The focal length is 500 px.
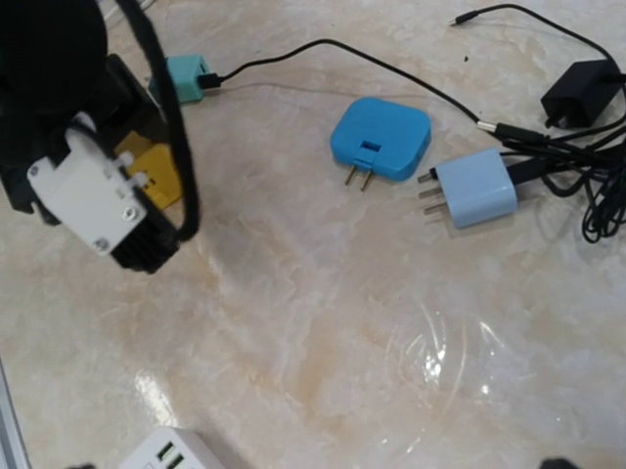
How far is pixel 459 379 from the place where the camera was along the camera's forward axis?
0.901ft

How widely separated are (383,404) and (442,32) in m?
0.31

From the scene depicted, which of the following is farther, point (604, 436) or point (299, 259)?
point (299, 259)

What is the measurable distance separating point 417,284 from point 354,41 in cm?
23.6

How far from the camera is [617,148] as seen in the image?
28.4 cm

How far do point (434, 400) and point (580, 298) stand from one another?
0.11 meters

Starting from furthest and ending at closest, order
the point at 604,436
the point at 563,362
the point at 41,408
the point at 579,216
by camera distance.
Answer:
the point at 41,408
the point at 579,216
the point at 563,362
the point at 604,436

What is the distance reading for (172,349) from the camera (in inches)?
12.89

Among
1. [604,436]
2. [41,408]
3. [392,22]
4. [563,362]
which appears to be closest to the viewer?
[604,436]

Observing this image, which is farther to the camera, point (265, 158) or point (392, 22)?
point (392, 22)

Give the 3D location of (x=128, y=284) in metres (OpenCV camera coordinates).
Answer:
(-0.134, 0.037, 0.360)

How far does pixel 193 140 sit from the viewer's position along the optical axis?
16.31 inches

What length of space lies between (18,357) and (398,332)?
29.2cm

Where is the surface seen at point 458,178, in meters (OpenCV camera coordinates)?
(0.094, -0.035, 0.305)

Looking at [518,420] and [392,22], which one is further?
[392,22]

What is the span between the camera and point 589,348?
10.36 inches

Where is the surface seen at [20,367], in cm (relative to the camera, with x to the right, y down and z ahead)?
(-22.4, 10.4, 34.9)

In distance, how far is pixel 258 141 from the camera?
396mm

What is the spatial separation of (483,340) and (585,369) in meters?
0.06

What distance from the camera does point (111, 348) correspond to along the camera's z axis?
339 mm

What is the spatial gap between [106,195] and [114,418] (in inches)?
6.23

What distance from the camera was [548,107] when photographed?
32.8 cm

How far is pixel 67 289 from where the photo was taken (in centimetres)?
37.3
